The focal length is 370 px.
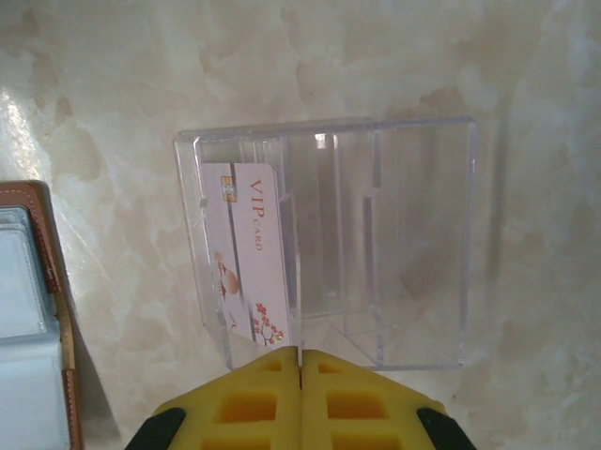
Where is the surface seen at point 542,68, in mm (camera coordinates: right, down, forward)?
(124, -83, 188)

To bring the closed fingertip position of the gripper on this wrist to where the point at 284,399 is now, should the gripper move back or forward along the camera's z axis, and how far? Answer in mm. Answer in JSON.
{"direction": "back", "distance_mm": 26}

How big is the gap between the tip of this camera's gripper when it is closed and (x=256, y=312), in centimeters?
8.0

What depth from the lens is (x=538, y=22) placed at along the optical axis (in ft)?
0.60

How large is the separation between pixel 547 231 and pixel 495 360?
8.7 centimetres

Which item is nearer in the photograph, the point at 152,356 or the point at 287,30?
the point at 287,30

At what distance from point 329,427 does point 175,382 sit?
184mm

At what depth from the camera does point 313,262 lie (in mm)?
202

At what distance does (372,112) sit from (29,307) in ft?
0.65

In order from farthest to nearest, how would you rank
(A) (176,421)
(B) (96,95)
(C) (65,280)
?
(C) (65,280) > (B) (96,95) > (A) (176,421)

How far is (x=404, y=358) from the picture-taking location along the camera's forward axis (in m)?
0.23

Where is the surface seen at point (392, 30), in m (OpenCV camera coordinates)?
(0.044, -0.096, 0.176)

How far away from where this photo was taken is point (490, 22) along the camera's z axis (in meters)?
0.18

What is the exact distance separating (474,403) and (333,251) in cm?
14.6

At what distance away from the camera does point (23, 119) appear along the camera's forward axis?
17.0cm

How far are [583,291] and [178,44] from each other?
0.27 metres

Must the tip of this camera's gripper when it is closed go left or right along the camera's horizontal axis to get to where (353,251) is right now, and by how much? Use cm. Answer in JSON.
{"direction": "right", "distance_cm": 2.8}

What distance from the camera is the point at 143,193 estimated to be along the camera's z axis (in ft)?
0.61

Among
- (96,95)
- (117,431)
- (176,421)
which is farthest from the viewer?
(117,431)

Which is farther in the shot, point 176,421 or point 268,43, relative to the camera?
point 268,43

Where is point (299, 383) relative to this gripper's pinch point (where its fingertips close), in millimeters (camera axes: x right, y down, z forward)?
(-1, -5, -21)

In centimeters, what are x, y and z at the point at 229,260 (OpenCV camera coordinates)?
(-3.3, 1.5, 17.4)

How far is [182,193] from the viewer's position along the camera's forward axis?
18.7 centimetres

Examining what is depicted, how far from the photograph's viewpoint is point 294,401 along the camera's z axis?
6.6 centimetres

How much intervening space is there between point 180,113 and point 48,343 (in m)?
0.14

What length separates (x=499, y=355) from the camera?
233mm

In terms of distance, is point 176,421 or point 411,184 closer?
point 176,421
